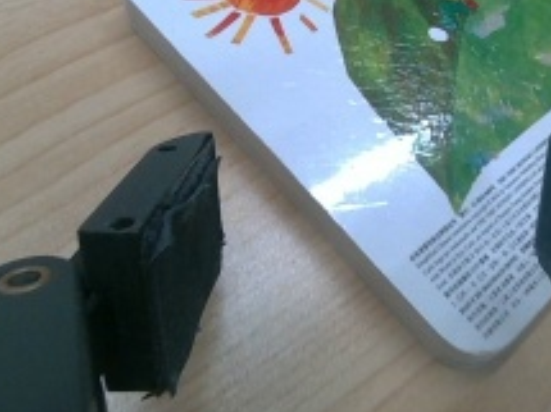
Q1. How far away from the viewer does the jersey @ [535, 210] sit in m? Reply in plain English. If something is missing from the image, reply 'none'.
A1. none

